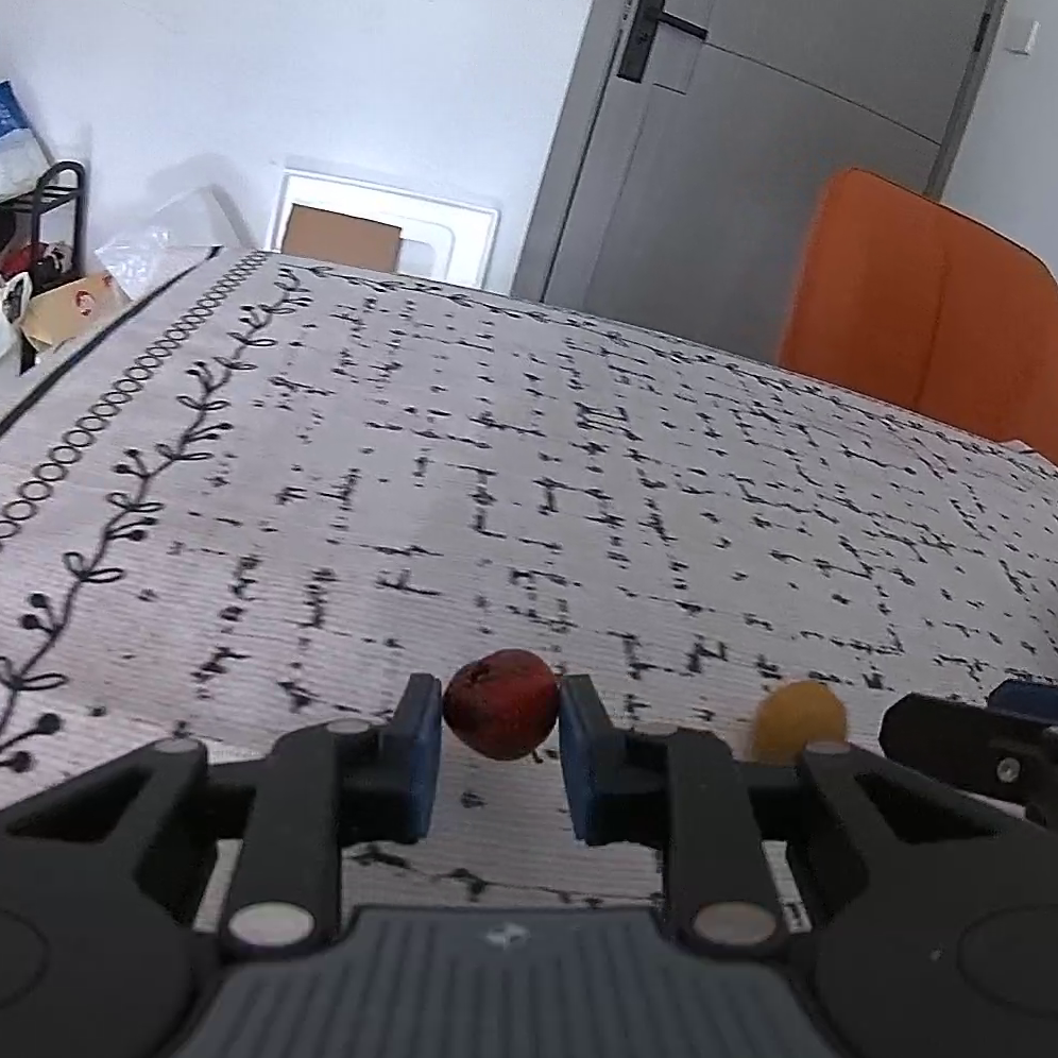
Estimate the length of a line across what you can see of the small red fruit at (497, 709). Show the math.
True span ≈ 2.1 cm
Opposite edges: (464, 743), (545, 662)
Span in pixels = √((545 − 464)² + (743 − 662)²) = 115 px
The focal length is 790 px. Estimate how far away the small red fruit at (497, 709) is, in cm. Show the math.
Distance from the camera = focal length × true span / span in pixels = 790 × 2.1 / 115 = 14.4 cm
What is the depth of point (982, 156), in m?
1.372
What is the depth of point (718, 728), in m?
0.211
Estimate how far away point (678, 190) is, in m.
1.546
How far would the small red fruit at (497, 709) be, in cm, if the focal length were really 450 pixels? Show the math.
Distance from the camera = focal length × true span / span in pixels = 450 × 2.1 / 115 = 8.2 cm
